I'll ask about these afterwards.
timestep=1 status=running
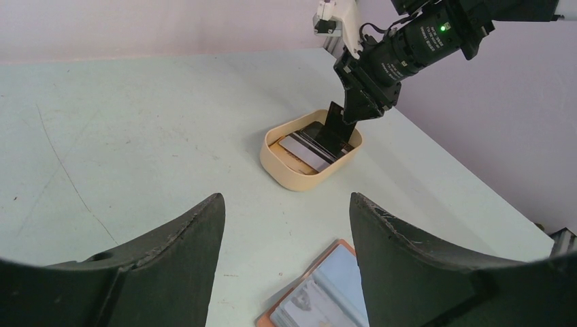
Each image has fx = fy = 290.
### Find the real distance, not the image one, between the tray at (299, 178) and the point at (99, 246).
24.3 centimeters

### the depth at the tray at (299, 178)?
40.4 centimeters

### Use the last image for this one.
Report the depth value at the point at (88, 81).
44.0 centimeters

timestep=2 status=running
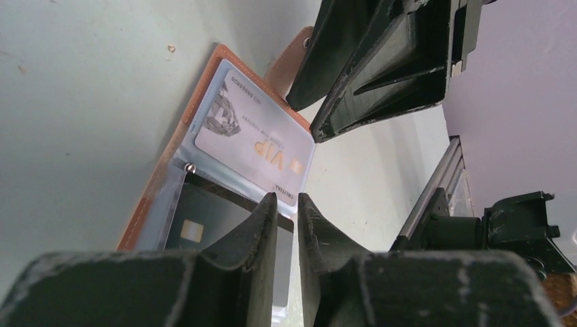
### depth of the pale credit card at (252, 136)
17.9 centimeters

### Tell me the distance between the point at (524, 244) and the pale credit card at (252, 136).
32.9 centimeters

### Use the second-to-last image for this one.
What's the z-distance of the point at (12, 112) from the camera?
36.2 centimeters

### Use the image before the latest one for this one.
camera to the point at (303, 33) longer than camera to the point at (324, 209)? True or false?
true

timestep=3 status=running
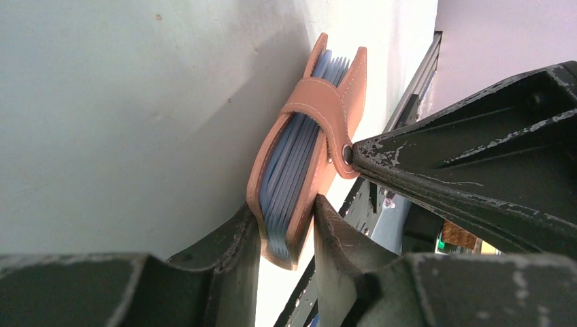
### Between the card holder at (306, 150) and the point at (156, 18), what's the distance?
7.2 centimeters

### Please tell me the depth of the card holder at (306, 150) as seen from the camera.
12.7 centimeters

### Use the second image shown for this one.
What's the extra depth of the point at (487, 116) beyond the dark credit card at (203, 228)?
45.1 centimeters

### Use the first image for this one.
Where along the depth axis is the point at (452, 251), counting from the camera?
7.5 centimeters

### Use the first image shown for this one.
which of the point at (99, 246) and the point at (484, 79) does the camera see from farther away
the point at (484, 79)

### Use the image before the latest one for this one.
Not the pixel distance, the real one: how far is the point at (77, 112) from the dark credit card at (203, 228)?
7.4 centimeters

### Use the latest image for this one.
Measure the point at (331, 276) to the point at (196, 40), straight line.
8.7 centimeters

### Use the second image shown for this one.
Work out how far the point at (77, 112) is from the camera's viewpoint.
12.3 centimeters

